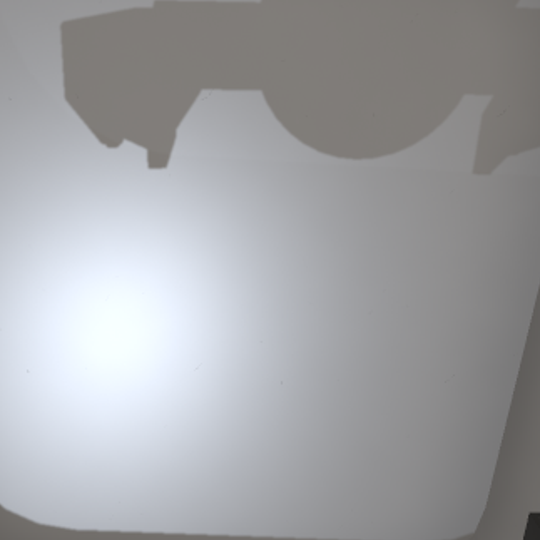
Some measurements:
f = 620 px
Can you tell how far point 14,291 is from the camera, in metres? Roughly 0.247 metres.
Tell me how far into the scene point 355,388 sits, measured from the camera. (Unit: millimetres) That's 268 millimetres.
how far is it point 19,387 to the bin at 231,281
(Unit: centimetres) 10.2 centimetres or so.
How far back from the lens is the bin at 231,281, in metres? The bin at 231,281 sits about 0.252 metres away.
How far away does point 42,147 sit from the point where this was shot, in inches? 9.2 inches, roughly.
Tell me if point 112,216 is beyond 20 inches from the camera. No.
